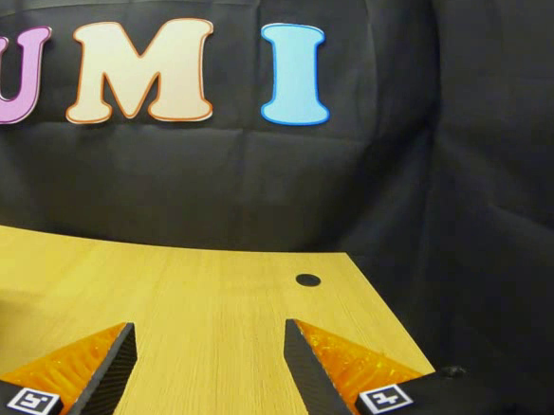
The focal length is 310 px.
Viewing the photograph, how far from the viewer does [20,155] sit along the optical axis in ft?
1.970

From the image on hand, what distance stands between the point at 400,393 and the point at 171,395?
29.9cm

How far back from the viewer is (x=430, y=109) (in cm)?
75.8

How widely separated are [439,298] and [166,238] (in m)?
0.781

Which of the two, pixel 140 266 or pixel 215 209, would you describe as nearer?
pixel 140 266

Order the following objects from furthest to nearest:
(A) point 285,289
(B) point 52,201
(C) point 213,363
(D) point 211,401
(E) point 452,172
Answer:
(E) point 452,172
(B) point 52,201
(A) point 285,289
(C) point 213,363
(D) point 211,401

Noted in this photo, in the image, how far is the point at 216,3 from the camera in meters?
0.606

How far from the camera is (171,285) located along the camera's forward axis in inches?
20.55

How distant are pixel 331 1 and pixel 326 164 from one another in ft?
1.640

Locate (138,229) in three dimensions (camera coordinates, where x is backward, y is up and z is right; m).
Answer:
(-0.707, -0.061, -0.333)

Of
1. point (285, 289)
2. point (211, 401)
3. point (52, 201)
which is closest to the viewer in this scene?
point (211, 401)

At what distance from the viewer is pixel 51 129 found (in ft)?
1.970

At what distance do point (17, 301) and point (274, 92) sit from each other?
0.707 metres

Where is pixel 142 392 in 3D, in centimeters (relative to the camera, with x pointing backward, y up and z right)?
(-26.5, -23.7, -13.5)

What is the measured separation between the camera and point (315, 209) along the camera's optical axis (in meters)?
0.768

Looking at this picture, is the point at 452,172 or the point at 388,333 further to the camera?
the point at 452,172

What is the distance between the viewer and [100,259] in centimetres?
57.0

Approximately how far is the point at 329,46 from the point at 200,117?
1.237 ft

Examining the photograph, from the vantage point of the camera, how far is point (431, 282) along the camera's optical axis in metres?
0.817

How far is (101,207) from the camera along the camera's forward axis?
26.59 inches

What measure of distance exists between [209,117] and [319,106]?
25.6 centimetres

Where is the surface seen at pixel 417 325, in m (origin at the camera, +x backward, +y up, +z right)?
(-0.842, -0.400, 0.461)

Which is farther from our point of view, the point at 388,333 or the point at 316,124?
the point at 316,124
